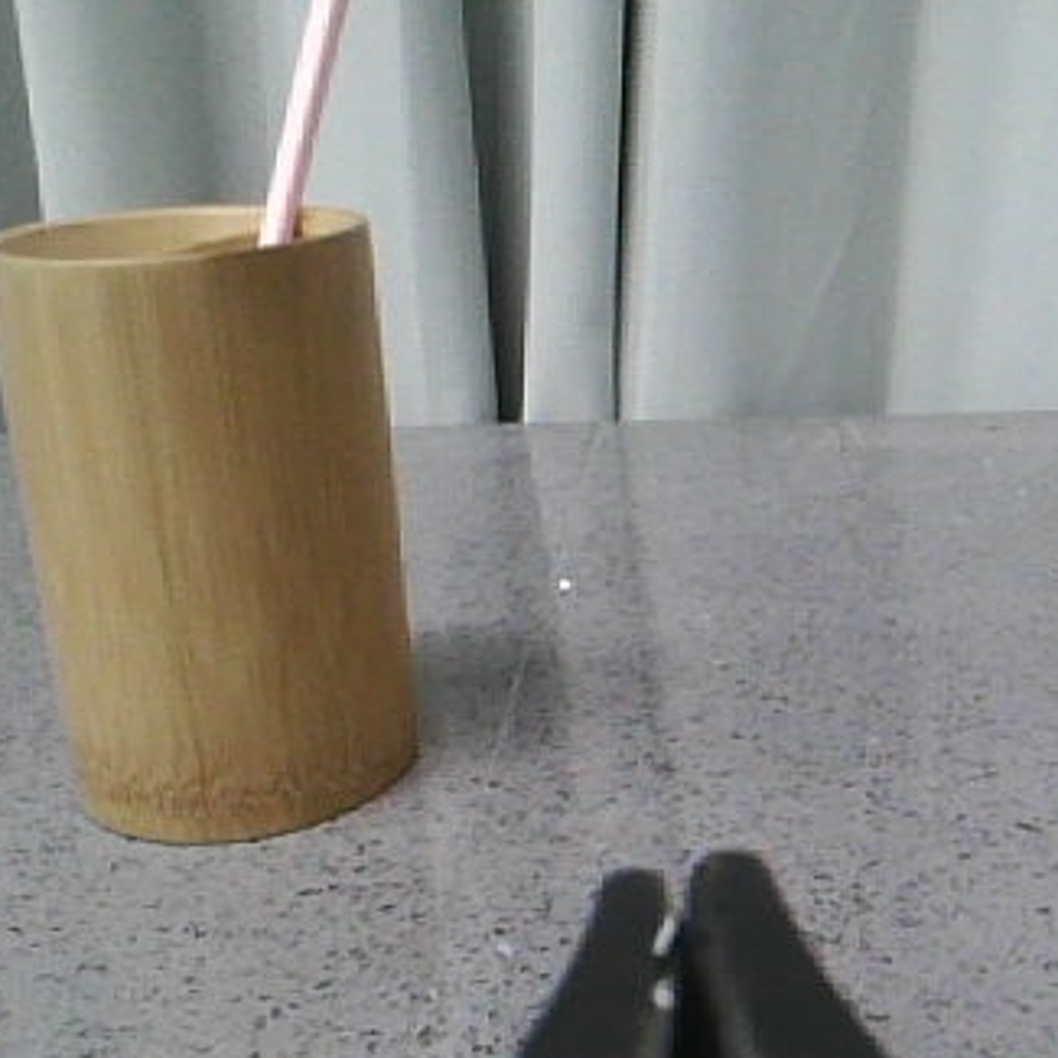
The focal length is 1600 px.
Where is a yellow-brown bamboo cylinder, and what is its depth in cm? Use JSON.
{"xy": [200, 515], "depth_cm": 32.6}
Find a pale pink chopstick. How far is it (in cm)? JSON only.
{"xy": [317, 40], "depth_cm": 38.3}
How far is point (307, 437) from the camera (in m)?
0.33
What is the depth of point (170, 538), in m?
0.33
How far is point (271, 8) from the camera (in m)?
0.67
